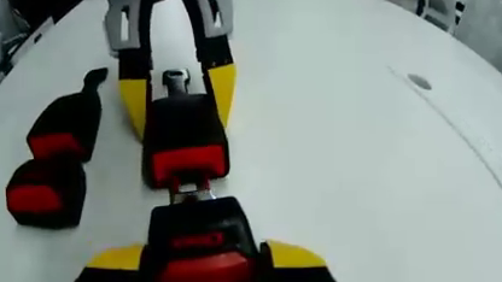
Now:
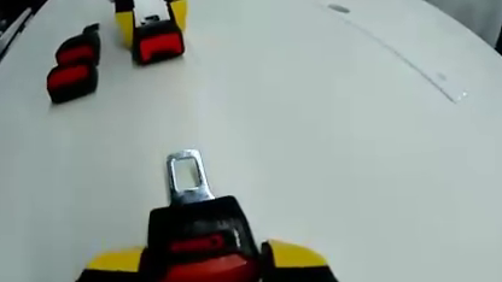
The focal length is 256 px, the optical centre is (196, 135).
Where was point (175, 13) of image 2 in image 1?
[214, 85]
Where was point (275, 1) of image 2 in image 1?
[344, 63]
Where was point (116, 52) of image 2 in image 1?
[120, 134]
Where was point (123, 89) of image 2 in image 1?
[120, 229]
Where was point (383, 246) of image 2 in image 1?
out of view
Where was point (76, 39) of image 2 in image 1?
[62, 109]
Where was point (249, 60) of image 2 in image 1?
[322, 196]
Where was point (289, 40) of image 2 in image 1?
[373, 147]
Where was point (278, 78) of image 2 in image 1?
[361, 241]
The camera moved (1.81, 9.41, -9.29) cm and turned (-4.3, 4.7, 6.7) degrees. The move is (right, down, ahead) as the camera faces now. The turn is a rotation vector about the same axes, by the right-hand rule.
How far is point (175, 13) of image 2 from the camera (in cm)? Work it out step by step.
In image 1: (214, 85)
Lens distortion: too large to triangulate
Estimated depth ~ 27.1 cm
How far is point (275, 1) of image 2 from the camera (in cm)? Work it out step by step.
In image 1: (344, 63)
Lens distortion: too large to triangulate
Estimated depth ~ 37.8 cm
